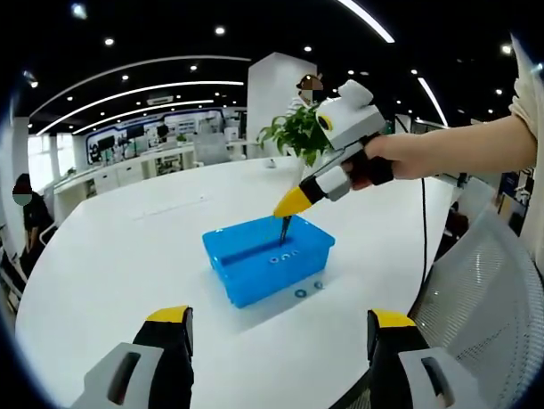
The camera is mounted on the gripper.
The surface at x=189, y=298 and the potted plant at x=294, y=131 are 26.5 inches apart.
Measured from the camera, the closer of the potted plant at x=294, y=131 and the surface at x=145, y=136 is the potted plant at x=294, y=131.
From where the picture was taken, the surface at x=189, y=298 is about 8.7 inches away.
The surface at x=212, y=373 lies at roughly 4.9 inches from the camera.
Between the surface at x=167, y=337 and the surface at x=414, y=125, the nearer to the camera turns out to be the surface at x=167, y=337.
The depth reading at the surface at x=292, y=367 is 5.3 inches.
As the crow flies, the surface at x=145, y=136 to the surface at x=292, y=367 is 207.7 inches.
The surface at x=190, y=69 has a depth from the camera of 117.9 inches.
